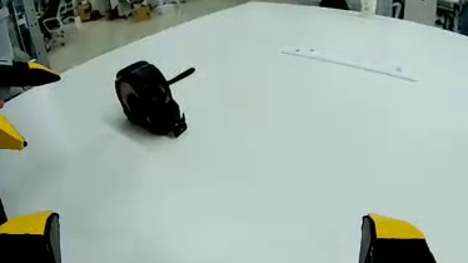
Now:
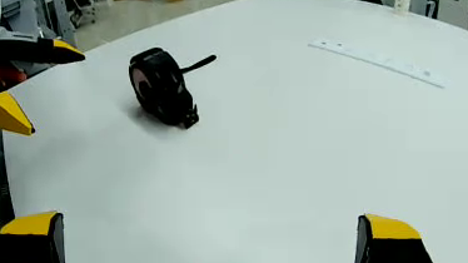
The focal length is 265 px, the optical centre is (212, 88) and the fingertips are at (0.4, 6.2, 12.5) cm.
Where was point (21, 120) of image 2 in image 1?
[12, 134]
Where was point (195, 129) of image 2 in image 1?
[184, 138]
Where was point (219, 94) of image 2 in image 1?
[204, 103]
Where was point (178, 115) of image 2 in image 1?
[167, 125]
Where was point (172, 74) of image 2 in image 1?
[159, 85]
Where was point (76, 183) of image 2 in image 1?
[72, 194]
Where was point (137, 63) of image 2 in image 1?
[123, 76]
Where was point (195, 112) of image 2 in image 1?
[183, 120]
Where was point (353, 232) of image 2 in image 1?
[356, 232]
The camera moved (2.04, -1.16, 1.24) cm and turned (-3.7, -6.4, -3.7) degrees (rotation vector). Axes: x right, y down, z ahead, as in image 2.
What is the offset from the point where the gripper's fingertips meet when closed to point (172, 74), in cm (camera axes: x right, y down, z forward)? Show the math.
Match in image 1: (159, 85)
Lens distortion: small
With the camera's turn undone = (159, 85) rotated by (3.7, 6.4, 3.7) degrees = (190, 66)
Disparity in x = 190 - 172 = 18 px
Pixels from centre = 190 - 212 = -22 px
Depth = (focal length · move right - pixels from centre · move ahead) / disparity = (265 · 2.04 - (-22) · 1.24) / 18 = (540.6 - (-27.28)) / 18 = 567.88 / 18 = 31.5 cm
Right of the camera = (x - centre x) · depth / focal length = (172 - 212) · 31.5 / 265 = -4.8 cm
Down from the camera = (y - centre y) · depth / focal length = (74 - 88) · 31.5 / 265 = -1.7 cm
Offset = (right, down, depth) - fingertips = (-4.8, -1.7, 31.5) - (0.4, 6.2, 12.5) = (-5.2, -7.9, 19.0) cm
Would the fingertips close on that exact spot? no
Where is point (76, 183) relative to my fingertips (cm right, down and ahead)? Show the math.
Match in image 1: (72, 194)
Lens distortion: too large to triangulate
Depth by eye ≈ 25.4 cm
Right of the camera ≈ -15.0 cm
Down from the camera ≈ 10.5 cm
Offset = (right, down, depth) - fingertips = (-15.0, 10.5, 25.4) - (0.4, 6.2, 12.5) = (-15.4, 4.3, 12.9) cm
Would the fingertips close on that exact spot? no
